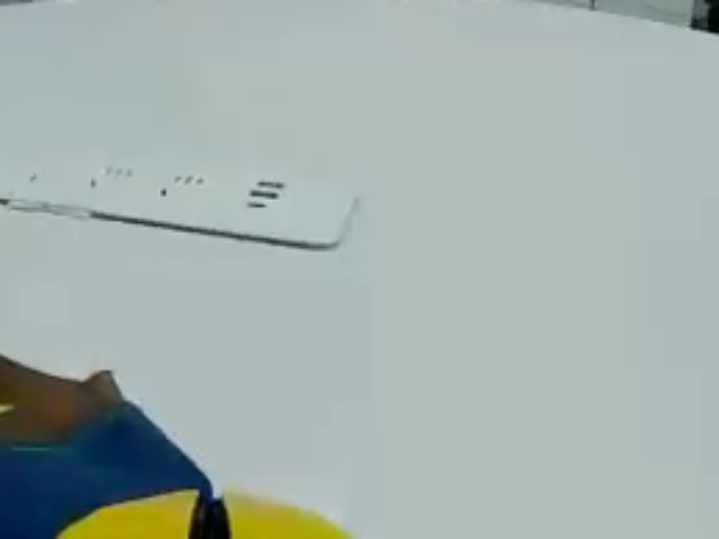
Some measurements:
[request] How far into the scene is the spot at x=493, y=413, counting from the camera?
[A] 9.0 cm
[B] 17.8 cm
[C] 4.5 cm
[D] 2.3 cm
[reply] B
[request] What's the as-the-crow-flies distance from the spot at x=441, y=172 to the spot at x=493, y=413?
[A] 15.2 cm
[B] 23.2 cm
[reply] A
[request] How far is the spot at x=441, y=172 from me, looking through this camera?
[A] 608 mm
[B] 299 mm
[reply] B
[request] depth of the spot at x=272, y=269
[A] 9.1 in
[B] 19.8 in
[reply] A
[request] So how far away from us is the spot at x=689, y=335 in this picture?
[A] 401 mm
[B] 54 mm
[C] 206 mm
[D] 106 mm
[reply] C
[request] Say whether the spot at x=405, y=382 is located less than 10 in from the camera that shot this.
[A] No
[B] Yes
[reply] B
